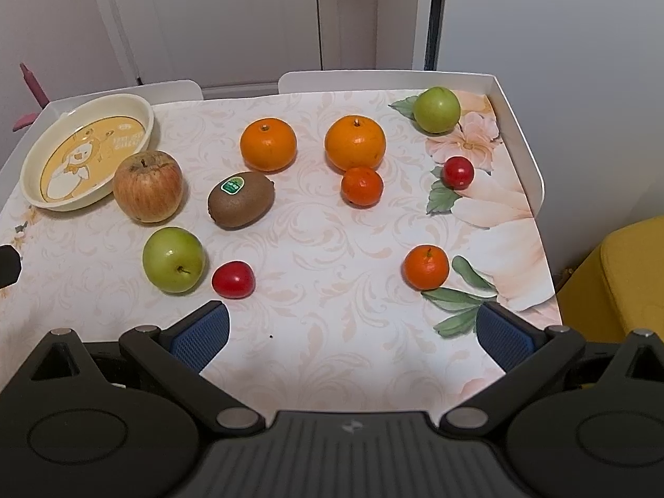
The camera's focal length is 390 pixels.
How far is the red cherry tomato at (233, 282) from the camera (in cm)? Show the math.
Actual size ≈ 3.0 cm
Edges: (233, 261), (233, 298)
Size in the image = 298 − 261 = 37 px
Depth = focal length × actual size / size in the image = 390 × 3.0 / 37 = 31.6 cm
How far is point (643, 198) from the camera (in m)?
0.778
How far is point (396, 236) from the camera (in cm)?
34.7
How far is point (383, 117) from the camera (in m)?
0.453
